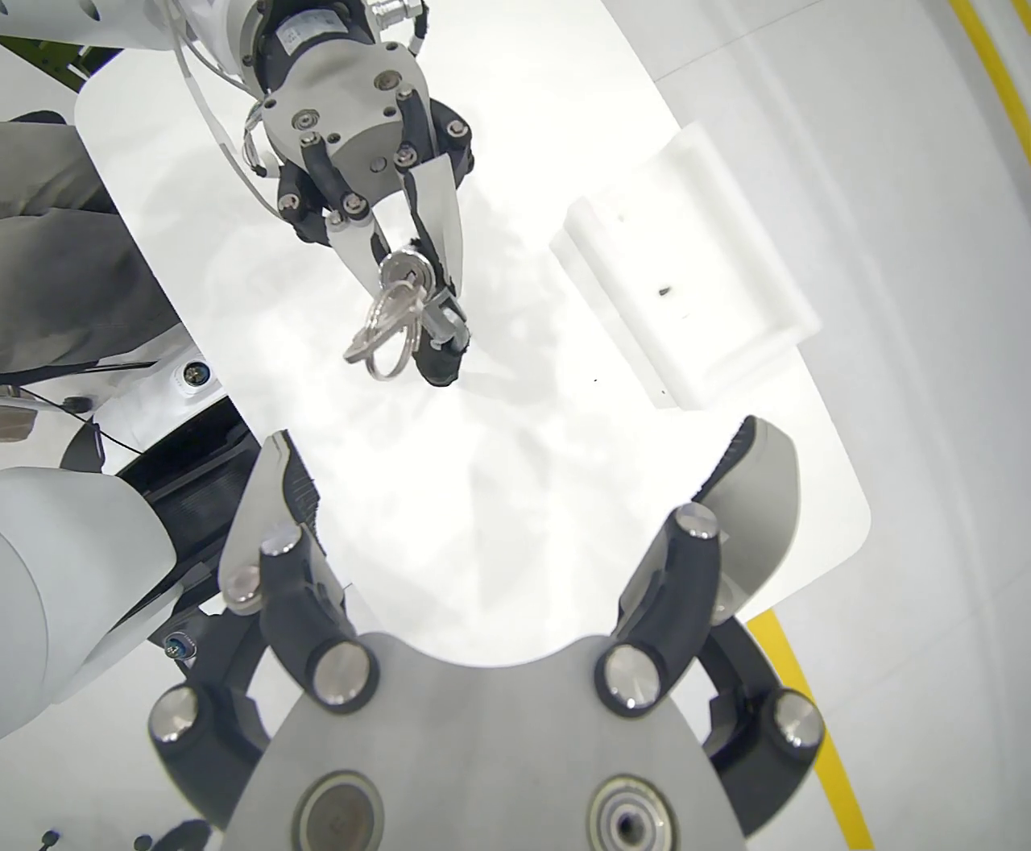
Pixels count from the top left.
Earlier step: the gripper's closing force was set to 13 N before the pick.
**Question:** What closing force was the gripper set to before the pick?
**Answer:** The gripper's closing force was set to 13 N.

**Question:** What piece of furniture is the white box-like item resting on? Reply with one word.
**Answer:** Table

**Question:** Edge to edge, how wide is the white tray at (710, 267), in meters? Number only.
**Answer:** 0.199

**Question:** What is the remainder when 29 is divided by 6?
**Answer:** The remainder when 29 is divided by 6 is 5.

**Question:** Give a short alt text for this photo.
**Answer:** Robot gripper holding keys above a white table

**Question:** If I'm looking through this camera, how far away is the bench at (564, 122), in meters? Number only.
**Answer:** 0.414

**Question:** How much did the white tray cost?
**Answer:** Can't tell from the photo.

